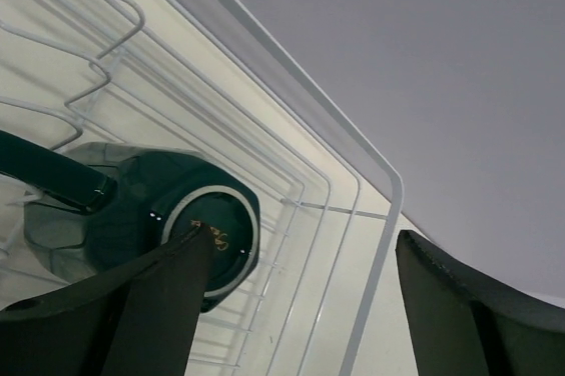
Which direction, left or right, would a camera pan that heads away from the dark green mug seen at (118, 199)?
right
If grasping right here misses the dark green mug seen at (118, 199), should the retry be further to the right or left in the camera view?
left
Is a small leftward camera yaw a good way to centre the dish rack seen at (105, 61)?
yes
